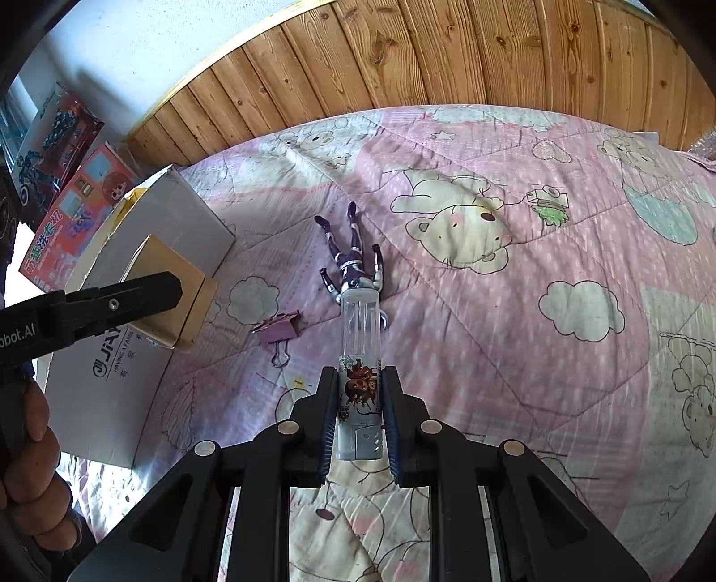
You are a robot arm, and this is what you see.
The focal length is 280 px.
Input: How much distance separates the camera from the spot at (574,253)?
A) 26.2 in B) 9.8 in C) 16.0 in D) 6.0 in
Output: D
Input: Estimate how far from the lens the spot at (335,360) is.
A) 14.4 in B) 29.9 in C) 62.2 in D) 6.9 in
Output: D
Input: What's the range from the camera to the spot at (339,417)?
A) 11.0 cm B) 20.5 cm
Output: A
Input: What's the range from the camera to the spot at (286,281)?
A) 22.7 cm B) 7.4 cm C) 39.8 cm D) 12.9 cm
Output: A
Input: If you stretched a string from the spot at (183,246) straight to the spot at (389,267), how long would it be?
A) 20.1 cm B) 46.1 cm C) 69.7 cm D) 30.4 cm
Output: A
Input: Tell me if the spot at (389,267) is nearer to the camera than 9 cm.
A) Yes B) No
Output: B
